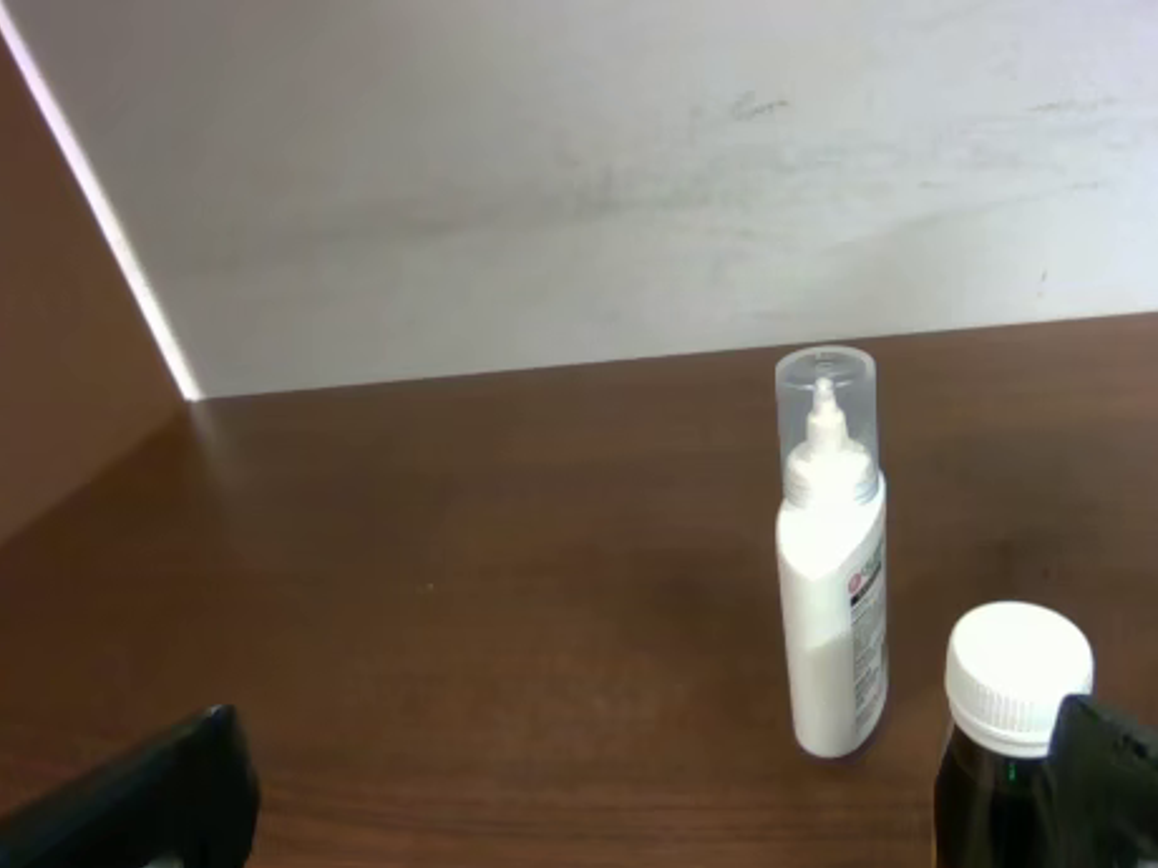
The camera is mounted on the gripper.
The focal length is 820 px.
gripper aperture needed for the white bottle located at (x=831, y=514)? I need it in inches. 1.3 inches
